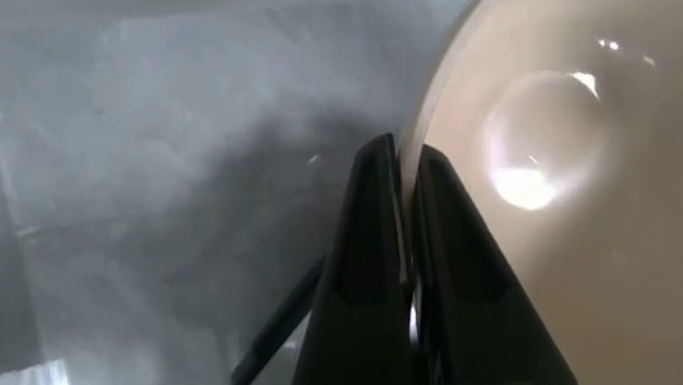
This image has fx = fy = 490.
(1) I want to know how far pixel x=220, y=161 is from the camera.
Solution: roughly 64.5 centimeters
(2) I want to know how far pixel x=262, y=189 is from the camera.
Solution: roughly 65.9 centimeters
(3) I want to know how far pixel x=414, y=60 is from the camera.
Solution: roughly 67.1 centimeters
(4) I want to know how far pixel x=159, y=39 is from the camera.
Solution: roughly 61.0 centimeters
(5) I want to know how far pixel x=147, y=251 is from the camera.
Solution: roughly 64.4 centimeters
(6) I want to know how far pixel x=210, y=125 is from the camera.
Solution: roughly 63.6 centimeters
